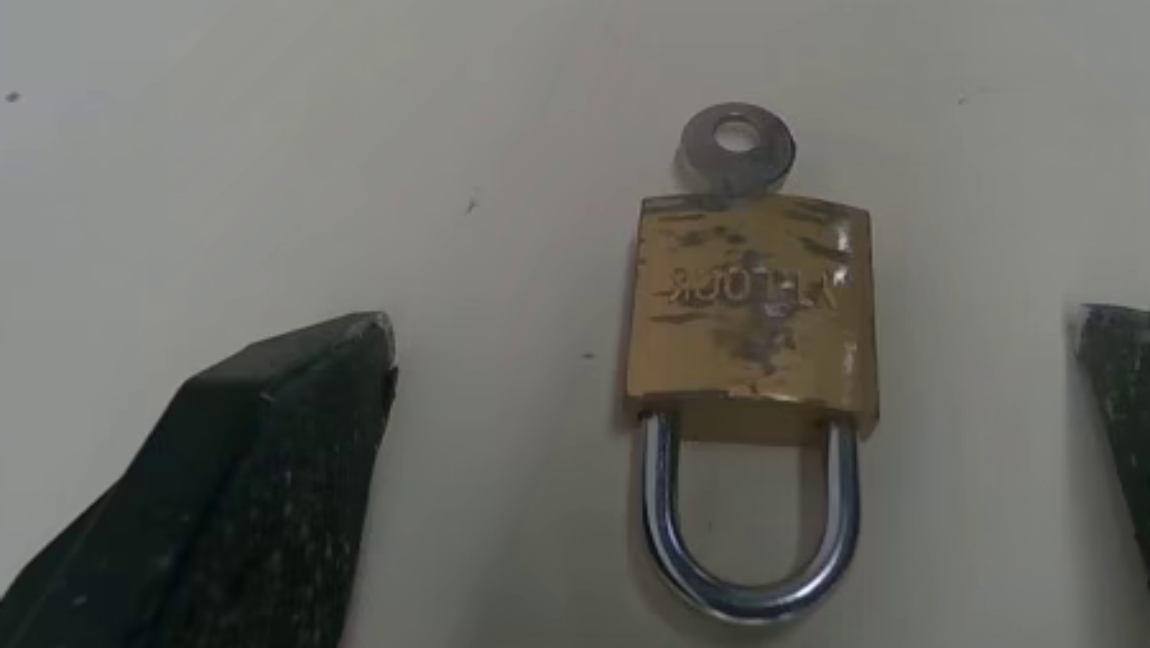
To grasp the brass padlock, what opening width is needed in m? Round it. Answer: 0.02
